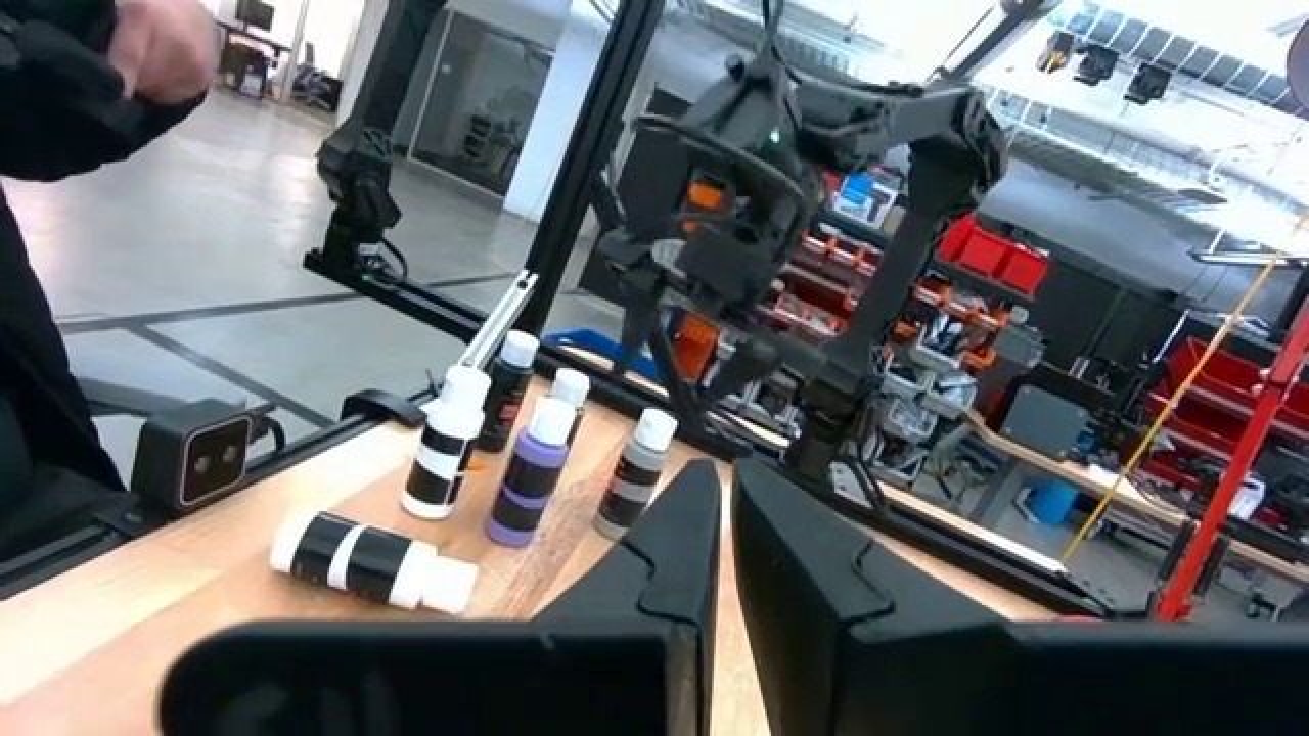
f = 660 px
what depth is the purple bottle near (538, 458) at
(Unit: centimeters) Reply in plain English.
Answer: From where the picture was taken, the purple bottle near (538, 458) is about 41.8 centimetres away.
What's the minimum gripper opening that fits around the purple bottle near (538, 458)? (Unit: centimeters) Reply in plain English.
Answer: Edge to edge, the purple bottle near (538, 458) spans 3.3 centimetres.
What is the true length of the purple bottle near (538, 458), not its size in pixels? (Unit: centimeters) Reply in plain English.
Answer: Along its longest axis, the purple bottle near (538, 458) measures 10.4 centimetres.
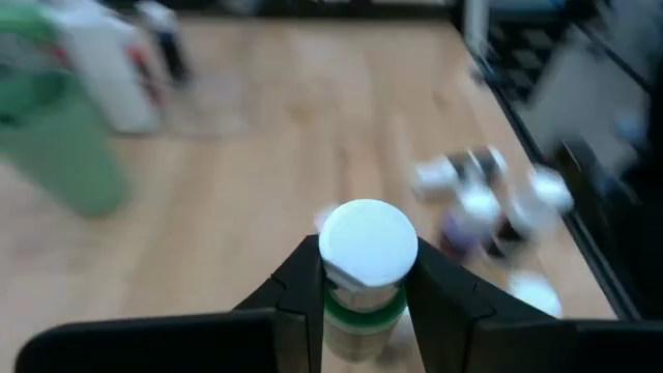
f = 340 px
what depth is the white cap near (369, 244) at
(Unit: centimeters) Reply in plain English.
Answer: From where the picture was taken, the white cap near (369, 244) is about 8.8 centimetres away.
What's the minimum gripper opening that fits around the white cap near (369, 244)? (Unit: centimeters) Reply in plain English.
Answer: Edge to edge, the white cap near (369, 244) spans 2.6 centimetres.
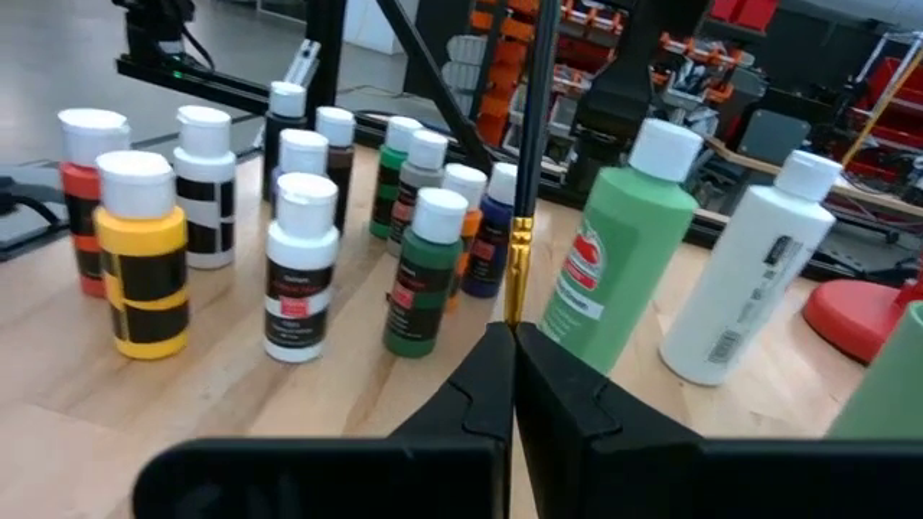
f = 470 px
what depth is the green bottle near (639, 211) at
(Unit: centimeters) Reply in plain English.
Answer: From where the picture was taken, the green bottle near (639, 211) is about 21.4 centimetres away.
